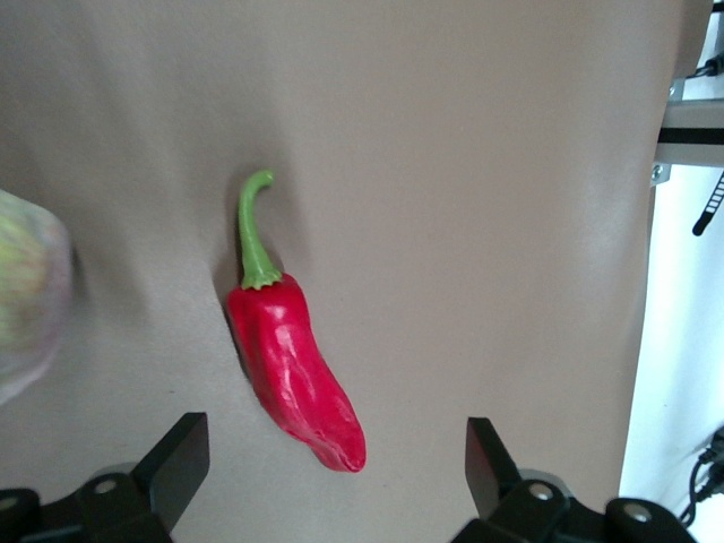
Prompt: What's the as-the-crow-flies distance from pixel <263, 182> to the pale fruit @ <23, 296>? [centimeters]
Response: Roughly 10.3 centimetres.

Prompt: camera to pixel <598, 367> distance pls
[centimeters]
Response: Roughly 37.6 centimetres.

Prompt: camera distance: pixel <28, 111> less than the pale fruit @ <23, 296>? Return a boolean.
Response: False

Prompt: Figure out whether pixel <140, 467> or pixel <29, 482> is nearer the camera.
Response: Pixel <140, 467>.

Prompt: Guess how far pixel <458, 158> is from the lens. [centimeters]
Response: Roughly 24.1 centimetres.

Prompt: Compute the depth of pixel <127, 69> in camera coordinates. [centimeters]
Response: Roughly 15.9 centimetres.

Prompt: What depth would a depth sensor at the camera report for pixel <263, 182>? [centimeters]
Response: Roughly 19.1 centimetres.

